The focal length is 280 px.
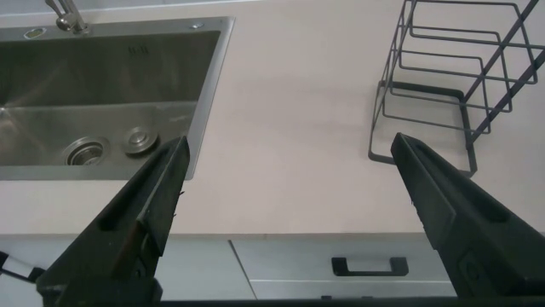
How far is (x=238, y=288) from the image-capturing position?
0.55m

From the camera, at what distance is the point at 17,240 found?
12.55 inches

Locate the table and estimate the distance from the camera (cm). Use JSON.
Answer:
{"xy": [289, 102], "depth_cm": 41.1}

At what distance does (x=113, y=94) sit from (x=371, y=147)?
0.59 metres

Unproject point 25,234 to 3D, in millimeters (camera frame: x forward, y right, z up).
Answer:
(310, -275, -88)

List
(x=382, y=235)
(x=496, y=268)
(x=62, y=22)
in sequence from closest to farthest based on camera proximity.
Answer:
1. (x=496, y=268)
2. (x=382, y=235)
3. (x=62, y=22)

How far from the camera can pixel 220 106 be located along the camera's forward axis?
0.41 meters

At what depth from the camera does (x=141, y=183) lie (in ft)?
0.32

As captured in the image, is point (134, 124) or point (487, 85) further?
point (134, 124)

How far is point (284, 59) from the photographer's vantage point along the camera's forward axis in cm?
48.0

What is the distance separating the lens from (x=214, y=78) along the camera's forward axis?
1.489ft

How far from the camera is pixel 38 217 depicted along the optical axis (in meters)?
0.32

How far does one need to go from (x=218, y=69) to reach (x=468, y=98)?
0.38m

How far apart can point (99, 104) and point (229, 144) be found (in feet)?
1.59

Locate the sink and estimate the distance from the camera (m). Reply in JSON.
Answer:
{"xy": [111, 85], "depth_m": 0.635}

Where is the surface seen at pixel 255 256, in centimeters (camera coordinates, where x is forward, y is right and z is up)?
(38.3, -2.2, -13.8)

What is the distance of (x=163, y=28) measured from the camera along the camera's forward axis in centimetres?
56.6

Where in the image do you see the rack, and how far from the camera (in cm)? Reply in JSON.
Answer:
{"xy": [451, 78], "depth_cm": 43.9}

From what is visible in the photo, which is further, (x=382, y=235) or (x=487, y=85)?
(x=487, y=85)

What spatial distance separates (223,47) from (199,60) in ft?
0.31
